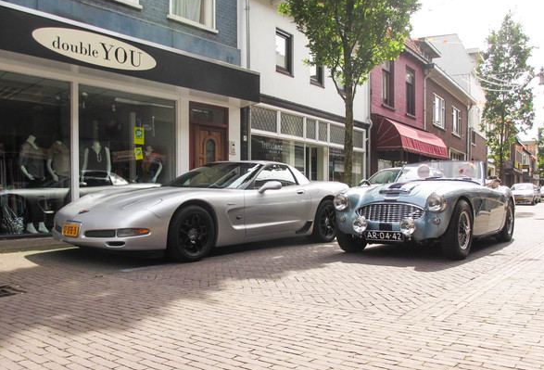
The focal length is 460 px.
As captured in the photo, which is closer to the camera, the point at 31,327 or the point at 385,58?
the point at 31,327

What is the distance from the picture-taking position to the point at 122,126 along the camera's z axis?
10.1 m

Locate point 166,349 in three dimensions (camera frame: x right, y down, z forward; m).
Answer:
(-0.68, 1.05, 2.94)

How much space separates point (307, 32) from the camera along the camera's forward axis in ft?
37.7

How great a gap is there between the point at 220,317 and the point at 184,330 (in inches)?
14.9

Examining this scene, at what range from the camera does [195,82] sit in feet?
33.1

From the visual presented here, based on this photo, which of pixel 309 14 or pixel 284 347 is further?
pixel 309 14

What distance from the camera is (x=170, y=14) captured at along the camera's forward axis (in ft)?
35.3

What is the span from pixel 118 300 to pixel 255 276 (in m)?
1.61

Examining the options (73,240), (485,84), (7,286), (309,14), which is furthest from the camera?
(485,84)

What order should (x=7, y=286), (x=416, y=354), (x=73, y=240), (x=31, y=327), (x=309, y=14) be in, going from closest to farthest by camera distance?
(x=416, y=354) < (x=31, y=327) < (x=7, y=286) < (x=73, y=240) < (x=309, y=14)

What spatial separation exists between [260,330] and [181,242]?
9.05 feet

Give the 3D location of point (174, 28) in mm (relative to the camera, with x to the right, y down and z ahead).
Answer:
(-2297, -3699, 10907)

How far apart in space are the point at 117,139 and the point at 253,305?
23.4 feet

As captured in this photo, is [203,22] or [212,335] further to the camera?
[203,22]

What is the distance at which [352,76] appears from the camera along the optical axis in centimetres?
1149

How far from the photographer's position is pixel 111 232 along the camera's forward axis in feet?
17.6

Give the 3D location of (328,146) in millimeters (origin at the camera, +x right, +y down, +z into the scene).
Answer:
(2071, -1423, 16769)

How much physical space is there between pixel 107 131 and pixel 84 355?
7684 mm

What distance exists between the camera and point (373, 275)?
519cm

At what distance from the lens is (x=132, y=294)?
4.29 meters

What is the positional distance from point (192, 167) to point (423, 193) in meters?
6.72

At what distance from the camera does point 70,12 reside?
8.88 meters
